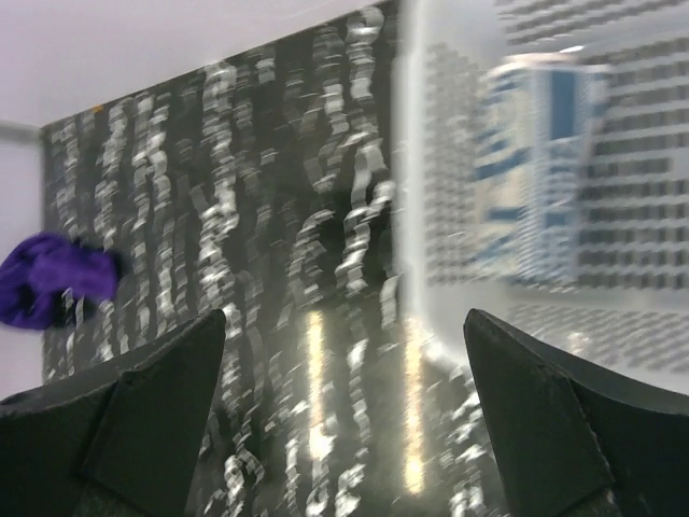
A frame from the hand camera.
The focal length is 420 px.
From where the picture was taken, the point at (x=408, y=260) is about 27.6 cm away.
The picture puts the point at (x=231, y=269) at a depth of 52.4 cm.
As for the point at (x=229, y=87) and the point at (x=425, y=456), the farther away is the point at (x=229, y=87).
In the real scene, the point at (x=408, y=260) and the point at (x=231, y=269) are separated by 30.9 cm, point to point.
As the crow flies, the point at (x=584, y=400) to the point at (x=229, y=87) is 54.7 cm.
